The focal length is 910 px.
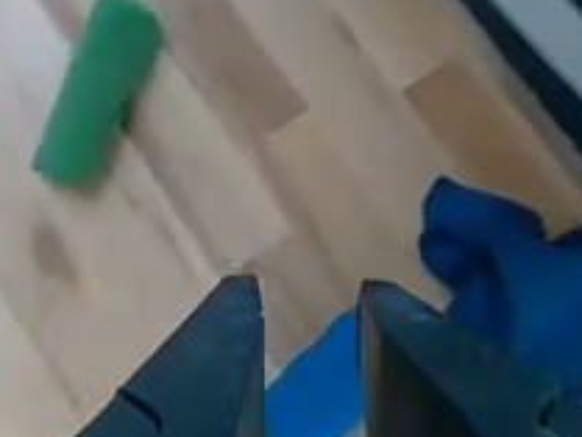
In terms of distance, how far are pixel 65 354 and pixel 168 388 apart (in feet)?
1.278

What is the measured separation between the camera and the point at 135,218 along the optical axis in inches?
18.30

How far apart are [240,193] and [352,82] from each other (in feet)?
0.277

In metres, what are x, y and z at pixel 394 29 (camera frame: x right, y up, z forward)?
(0.055, 0.103, 0.487)

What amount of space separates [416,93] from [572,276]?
0.142 m

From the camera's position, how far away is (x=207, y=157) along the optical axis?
472 millimetres

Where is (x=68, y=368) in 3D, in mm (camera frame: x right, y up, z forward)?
(-111, -74, 447)

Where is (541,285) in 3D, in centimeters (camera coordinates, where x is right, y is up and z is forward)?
(10.2, -2.7, 38.0)

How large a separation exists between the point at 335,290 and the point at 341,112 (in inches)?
3.70

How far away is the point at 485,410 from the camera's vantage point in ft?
0.242

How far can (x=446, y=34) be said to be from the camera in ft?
1.596

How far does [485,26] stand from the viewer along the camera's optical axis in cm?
45.2

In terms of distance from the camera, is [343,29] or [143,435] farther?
[343,29]

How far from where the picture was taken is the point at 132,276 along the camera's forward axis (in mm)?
457

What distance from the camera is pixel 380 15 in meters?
0.490

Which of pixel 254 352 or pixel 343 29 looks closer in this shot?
pixel 254 352

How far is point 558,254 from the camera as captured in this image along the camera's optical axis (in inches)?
15.26

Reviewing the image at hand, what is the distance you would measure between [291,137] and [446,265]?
0.106 m

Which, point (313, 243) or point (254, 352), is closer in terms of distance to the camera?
point (254, 352)

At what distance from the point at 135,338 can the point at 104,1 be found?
0.174 m

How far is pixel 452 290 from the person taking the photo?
45.0cm
